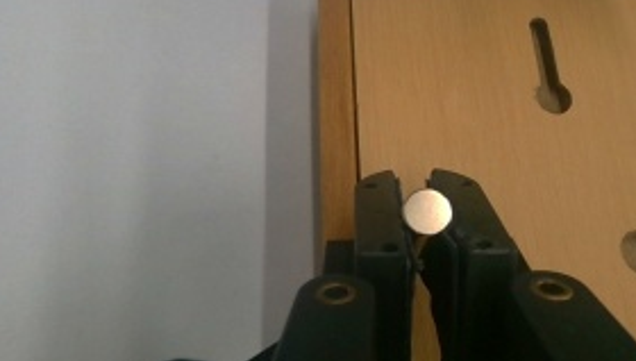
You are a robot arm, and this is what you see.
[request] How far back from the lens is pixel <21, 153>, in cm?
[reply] 11.0 centimeters.
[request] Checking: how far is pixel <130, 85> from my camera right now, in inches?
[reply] 4.9 inches.
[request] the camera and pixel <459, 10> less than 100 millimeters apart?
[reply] No.
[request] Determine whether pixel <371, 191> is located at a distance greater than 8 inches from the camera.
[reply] No.
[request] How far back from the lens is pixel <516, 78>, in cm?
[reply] 11.4 centimeters.
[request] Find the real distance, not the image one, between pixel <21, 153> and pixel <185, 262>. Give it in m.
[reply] 0.041 meters.
